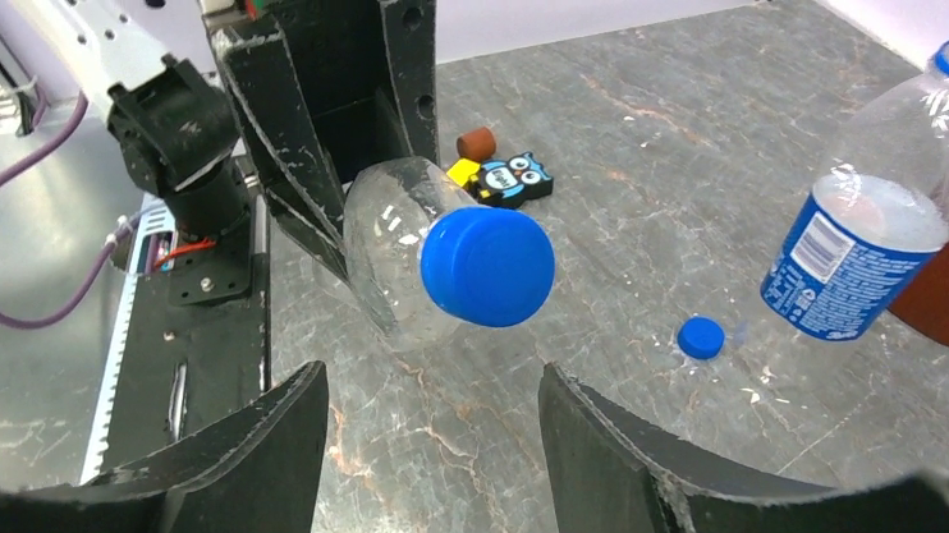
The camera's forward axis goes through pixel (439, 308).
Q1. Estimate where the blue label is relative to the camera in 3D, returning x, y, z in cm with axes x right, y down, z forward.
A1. (20.9, -1.5, 29.0)

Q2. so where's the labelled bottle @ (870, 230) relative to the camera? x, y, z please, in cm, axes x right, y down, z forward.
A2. (20.6, -3.7, 26.3)

